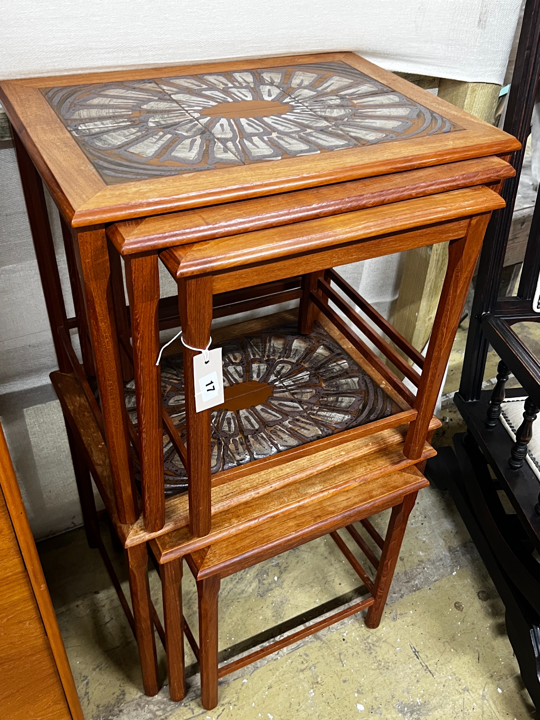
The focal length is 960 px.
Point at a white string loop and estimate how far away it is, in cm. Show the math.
Pixel: (189, 346)
Edge pixels: (162, 347), (208, 348)
Apparent span = √((208 - 162)² + (348 - 347)²) = 46 px
True span ≈ 5.1 cm
Distance from the camera = focal length × true span / apparent span = 960 × 5.1 / 46 = 106.4 cm
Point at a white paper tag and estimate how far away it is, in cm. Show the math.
Pixel: (208, 380)
Edge pixels: (206, 409), (210, 350)
Apparent span = √((210 - 206)² + (409 - 350)²) = 59 px
True span ≈ 6.7 cm
Distance from the camera = focal length × true span / apparent span = 960 × 6.7 / 59 = 109.0 cm
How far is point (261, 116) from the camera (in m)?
1.20
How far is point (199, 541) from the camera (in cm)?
127.5
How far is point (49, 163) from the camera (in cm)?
105.6
